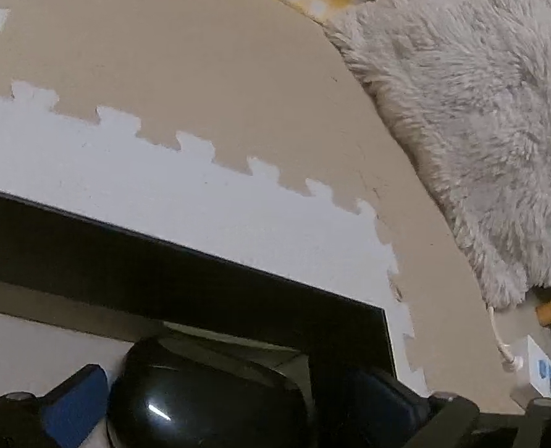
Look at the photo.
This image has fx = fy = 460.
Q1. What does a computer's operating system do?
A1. It manages the computer's hardware and lets other programs run on it.

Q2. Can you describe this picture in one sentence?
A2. A glossy black rounded object sits in an open dark-sided box on a white mat with jigsaw-style edges, with something fluffy and grey on the beige surface nearby.

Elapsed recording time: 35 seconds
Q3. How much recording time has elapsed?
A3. 35 seconds

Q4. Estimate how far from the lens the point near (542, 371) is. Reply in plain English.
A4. 375 millimeters from the camera.

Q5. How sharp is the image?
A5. It is rather soft and slightly blurry, with little fine detail.

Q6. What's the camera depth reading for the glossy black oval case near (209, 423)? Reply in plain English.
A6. I'd estimate 141 millimeters.

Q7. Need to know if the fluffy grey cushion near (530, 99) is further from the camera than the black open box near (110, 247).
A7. yes

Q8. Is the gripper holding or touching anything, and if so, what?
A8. The gripper's fingertips are at the bottom edge on either side of a shiny black object, but it's not clear whether they are touching it.

